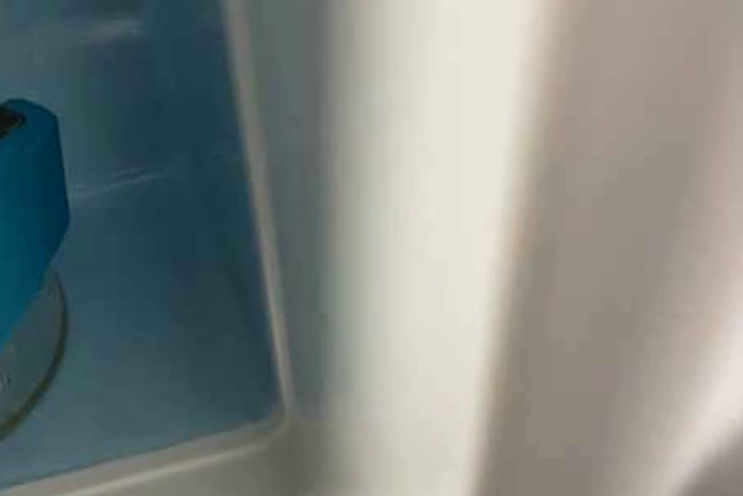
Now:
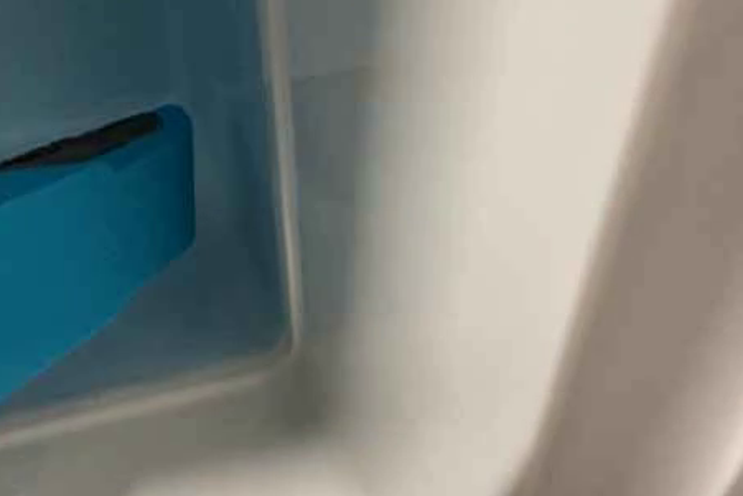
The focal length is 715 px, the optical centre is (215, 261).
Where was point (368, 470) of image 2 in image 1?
out of view
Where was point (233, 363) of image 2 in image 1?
[230, 432]
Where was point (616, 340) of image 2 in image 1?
[532, 459]
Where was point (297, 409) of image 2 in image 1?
[290, 478]
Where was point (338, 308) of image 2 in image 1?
[321, 389]
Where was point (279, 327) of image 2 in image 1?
[273, 396]
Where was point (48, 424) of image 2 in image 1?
[55, 494]
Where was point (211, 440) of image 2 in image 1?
out of view
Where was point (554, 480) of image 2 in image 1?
out of view
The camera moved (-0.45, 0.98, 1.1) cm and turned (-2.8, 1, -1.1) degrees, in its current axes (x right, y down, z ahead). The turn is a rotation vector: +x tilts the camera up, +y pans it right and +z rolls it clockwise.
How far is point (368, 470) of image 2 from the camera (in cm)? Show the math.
Same point in image 1: out of view, so can't triangulate
Estimated depth ≈ 13.4 cm
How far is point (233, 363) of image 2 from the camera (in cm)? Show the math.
Same point in image 1: (230, 432)
Lens distortion: small
Corrected for the turn = (230, 432) rotated by (2.8, -1, 1.1) degrees = (215, 396)
Parallax in y = 396 − 363 = 33 px
Pixels from centre = 396 − 261 = 135 px
Depth = (focal length × move down − pixels from centre × move ahead) / parallax = (715 × 0.98 − 135 × 1.1) / 33 = (700.7 − 148.5) / 33 = 552.2 / 33 = 16.7 cm
